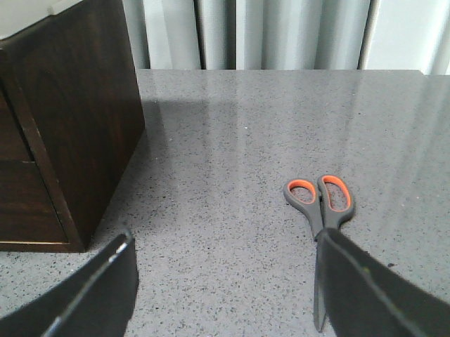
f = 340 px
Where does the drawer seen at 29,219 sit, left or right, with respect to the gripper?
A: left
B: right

A

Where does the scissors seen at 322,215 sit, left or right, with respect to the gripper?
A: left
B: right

B

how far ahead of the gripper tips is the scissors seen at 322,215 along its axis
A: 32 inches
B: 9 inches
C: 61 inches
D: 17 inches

B

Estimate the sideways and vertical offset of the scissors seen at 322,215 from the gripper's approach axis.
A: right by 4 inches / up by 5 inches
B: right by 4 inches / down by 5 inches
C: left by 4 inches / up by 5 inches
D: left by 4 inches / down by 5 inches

B

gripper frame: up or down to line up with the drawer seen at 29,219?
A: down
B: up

A

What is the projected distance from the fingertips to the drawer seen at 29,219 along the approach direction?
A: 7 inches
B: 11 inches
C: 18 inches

A

